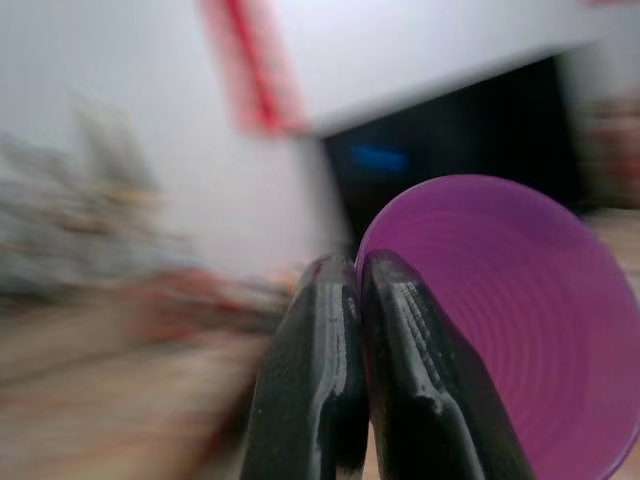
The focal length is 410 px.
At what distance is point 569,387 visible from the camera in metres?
0.113

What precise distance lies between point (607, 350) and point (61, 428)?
101.4 cm

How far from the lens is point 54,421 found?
860mm

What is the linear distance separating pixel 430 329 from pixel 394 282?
0.012m

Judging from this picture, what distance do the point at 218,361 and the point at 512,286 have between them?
2.930 ft

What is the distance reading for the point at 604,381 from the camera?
4.20 inches

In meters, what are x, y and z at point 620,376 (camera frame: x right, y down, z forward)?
(0.076, 0.035, 0.105)

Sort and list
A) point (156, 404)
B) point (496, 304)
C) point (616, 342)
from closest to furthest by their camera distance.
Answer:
point (616, 342)
point (496, 304)
point (156, 404)

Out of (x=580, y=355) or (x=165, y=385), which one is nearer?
(x=580, y=355)

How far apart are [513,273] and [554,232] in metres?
0.018

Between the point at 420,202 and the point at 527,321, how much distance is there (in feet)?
0.172

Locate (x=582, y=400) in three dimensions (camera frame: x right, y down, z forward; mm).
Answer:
(69, 43, 108)

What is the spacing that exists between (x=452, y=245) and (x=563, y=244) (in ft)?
0.106

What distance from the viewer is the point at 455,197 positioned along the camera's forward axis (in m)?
0.124

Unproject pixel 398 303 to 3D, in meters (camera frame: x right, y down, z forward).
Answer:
(0.013, 0.011, 0.070)

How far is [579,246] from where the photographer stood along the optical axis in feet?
0.396

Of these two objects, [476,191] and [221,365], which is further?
[221,365]

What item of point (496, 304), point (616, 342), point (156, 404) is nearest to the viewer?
point (616, 342)

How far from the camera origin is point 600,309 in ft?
0.383

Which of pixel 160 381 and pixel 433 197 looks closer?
pixel 433 197

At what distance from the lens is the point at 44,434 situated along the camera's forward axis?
0.830 m

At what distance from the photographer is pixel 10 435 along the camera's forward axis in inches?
33.80

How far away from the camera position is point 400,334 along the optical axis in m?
0.064
